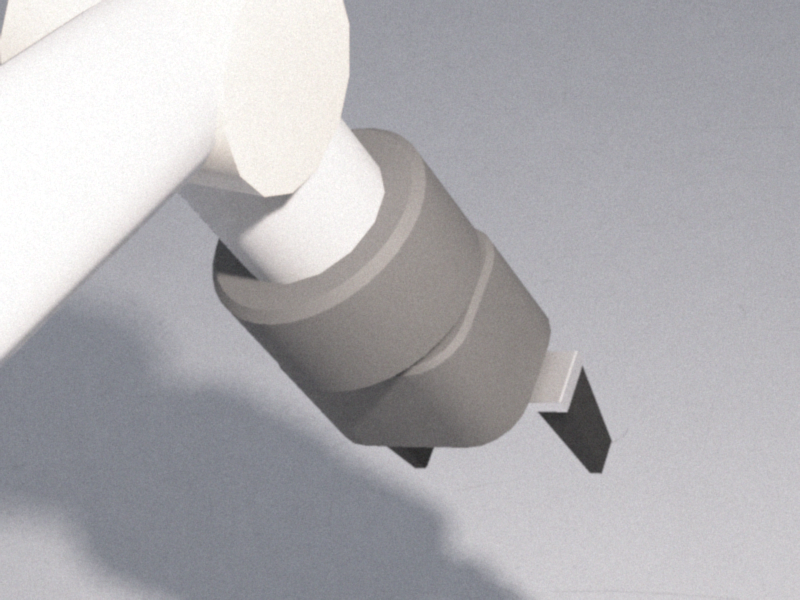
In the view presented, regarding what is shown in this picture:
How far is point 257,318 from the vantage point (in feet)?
1.68

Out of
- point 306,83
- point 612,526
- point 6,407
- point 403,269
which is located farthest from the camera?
point 6,407

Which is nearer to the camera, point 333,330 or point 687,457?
point 333,330

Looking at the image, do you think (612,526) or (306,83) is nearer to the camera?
(306,83)

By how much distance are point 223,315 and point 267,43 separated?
2.275 ft

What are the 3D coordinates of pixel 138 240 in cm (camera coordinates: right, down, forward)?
(-18.3, -4.2, 122.6)

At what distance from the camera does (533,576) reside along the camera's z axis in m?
0.90

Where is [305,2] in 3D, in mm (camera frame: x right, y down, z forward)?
(-25, -79, 464)

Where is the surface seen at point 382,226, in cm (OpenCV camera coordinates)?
(-0.5, -2.1, 50.5)

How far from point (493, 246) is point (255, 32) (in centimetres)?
12.9

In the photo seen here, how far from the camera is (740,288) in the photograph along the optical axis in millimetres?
1105

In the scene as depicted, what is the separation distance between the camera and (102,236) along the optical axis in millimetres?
378

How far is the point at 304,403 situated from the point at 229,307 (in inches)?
20.83

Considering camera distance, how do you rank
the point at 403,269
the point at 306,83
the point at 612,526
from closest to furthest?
1. the point at 306,83
2. the point at 403,269
3. the point at 612,526

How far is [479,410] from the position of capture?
0.54 meters

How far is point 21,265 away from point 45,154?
3.1 cm

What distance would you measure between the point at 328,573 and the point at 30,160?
0.59 m

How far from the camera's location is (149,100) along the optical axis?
15.94 inches

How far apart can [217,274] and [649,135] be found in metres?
0.80

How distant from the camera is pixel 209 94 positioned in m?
0.43

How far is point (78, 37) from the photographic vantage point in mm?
412

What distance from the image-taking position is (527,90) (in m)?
1.36
